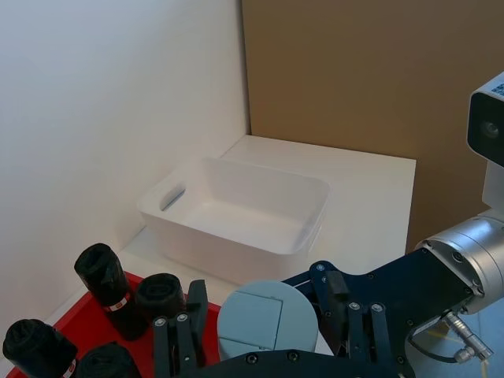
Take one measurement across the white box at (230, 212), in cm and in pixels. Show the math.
Actual span ~ 22.1 cm
Opposite edges: (216, 275), (242, 163)
Apparent span = sqrt((242 - 216)**2 + (275 - 163)**2) = 115 px
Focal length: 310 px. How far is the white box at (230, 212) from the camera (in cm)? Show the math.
Depth = focal length * actual span / apparent span = 310 * 22.1 / 115 = 59.6 cm
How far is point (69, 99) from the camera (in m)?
0.454
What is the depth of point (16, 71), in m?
0.386
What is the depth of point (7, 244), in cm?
41.3
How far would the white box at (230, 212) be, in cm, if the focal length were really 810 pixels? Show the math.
Depth = focal length * actual span / apparent span = 810 * 22.1 / 115 = 155.7 cm
